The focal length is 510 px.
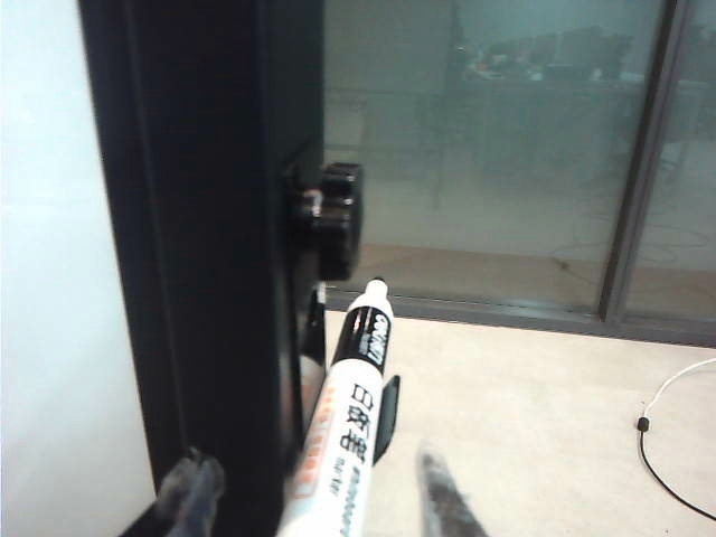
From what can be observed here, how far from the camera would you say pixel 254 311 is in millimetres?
78

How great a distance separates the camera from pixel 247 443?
0.09 m

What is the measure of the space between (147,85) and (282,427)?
0.06 meters

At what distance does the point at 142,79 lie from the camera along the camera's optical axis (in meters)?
0.07

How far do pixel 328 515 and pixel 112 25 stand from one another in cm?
7.9

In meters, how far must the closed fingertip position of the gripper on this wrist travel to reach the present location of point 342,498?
0.01

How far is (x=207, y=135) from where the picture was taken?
0.07 m

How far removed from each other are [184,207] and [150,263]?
0.041ft

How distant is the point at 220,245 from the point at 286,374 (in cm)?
2.4

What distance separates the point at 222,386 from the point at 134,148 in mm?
40

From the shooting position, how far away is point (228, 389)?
85 millimetres

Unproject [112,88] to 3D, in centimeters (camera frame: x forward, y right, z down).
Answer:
(7.1, -3.5, -2.5)

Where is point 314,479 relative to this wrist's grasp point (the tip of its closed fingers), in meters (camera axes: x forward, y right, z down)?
(-0.008, 0.000, -0.001)

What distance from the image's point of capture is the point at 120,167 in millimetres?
75

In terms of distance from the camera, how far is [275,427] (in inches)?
3.37

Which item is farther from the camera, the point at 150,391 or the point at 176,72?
the point at 150,391

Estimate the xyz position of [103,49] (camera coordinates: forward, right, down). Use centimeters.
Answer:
(7.1, -3.6, -3.0)

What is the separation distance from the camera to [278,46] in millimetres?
64

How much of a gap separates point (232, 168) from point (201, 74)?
12 mm

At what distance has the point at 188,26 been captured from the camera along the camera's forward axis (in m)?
0.07

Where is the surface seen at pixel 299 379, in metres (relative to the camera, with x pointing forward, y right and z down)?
(0.091, -0.012, 0.020)
